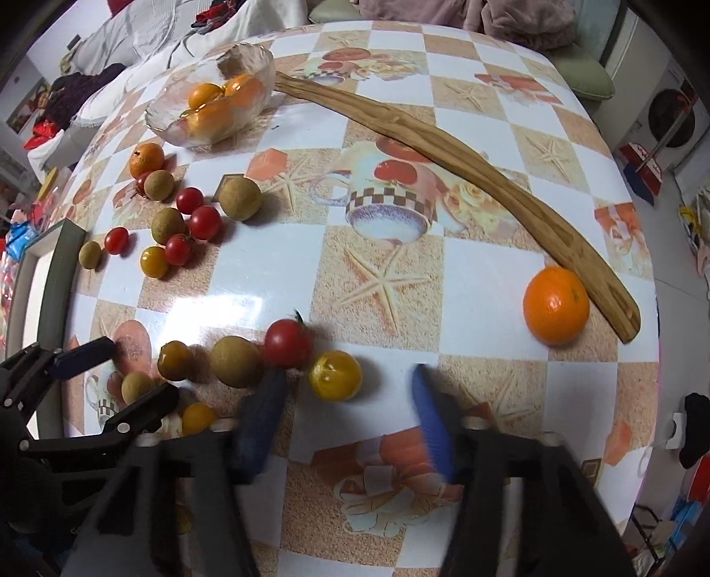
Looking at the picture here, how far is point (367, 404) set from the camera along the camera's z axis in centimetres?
12.3

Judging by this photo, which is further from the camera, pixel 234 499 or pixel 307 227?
pixel 307 227

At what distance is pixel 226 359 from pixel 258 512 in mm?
90

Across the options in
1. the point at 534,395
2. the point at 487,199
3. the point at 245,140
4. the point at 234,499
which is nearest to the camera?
the point at 234,499

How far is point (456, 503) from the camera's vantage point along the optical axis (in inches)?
4.08

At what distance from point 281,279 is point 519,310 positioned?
0.428ft

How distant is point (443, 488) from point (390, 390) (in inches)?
2.38

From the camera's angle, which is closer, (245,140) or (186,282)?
(186,282)

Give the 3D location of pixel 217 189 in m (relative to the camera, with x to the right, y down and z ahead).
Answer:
(-0.095, -0.081, 0.168)

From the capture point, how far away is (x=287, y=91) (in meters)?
0.188

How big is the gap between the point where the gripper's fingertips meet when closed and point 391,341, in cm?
2.7

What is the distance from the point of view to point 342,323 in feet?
0.441

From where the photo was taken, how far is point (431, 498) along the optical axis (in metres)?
0.106

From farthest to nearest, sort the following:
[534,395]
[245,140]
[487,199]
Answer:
[245,140]
[487,199]
[534,395]

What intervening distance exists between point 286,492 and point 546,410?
0.144 metres

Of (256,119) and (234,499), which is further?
(256,119)

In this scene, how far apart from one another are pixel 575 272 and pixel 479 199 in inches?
2.93

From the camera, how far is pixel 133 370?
14.0 cm

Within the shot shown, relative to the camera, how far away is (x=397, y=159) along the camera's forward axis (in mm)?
157

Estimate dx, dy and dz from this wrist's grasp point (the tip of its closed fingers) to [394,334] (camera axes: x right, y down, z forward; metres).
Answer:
(0.021, -0.021, 0.001)

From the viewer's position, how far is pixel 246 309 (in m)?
0.142

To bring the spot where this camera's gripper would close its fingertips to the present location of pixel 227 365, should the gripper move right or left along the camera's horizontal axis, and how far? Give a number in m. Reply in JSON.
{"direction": "left", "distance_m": 0.056}

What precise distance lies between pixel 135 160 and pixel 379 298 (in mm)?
241

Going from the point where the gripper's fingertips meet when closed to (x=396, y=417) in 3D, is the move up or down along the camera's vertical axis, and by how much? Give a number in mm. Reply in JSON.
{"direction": "down", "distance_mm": 18}

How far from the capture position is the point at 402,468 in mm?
113

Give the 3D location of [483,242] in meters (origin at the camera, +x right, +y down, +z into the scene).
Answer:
(0.076, -0.034, 0.138)

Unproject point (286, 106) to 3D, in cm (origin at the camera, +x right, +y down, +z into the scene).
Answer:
(-5.4, -17.0, 18.7)
